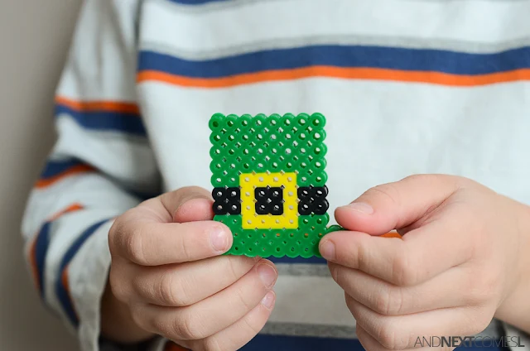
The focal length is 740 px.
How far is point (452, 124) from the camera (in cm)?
34.3
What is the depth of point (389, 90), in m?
0.346
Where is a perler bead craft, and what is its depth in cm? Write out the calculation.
Position in the image: (270, 183)
Opposite edges: (257, 115), (288, 256)
Size in the image = √((288 - 257)² + (256 - 115)²) = 144 px
True size ≈ 5.0 cm
Distance = focal length · true size / size in the image = 740 · 5.0 / 144 = 25.7 cm
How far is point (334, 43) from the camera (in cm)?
35.6
